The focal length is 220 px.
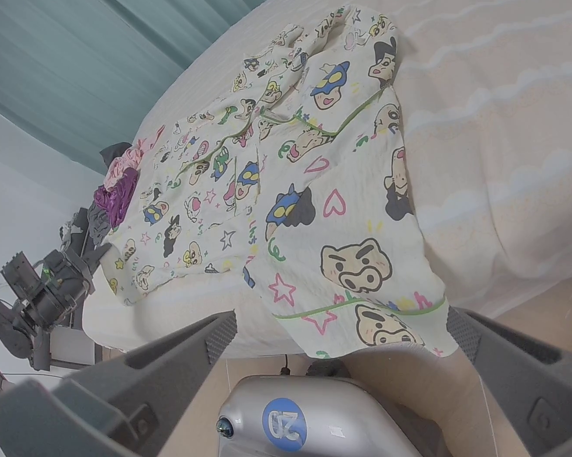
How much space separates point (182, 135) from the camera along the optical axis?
49.5 centimetres

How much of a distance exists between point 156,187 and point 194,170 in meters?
0.165

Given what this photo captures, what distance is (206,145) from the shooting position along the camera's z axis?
38.3cm

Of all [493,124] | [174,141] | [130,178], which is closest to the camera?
[493,124]

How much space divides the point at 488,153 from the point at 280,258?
0.179 m

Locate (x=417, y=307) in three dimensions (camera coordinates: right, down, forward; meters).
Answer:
(0.072, 0.047, 0.112)

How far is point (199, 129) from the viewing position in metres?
0.444

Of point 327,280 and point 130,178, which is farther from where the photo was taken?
point 130,178

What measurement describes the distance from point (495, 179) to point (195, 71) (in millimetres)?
1212

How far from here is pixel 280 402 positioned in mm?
348

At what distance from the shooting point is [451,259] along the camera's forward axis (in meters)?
0.118

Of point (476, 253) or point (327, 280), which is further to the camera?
point (327, 280)

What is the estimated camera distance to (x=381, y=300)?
126mm

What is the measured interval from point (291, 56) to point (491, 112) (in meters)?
0.299

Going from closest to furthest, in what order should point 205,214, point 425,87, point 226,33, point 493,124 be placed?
point 493,124
point 425,87
point 205,214
point 226,33

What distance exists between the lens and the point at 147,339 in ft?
1.253

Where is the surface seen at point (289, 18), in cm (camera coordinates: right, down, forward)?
(-1.9, -52.3, 43.3)

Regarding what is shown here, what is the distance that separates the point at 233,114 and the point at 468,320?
15.91 inches

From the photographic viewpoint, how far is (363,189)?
0.524ft

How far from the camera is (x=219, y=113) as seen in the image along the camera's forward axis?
402 millimetres

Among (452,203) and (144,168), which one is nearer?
(452,203)

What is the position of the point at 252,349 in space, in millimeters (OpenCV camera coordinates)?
(-45, 146, 265)

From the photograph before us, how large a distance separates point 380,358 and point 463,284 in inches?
18.30
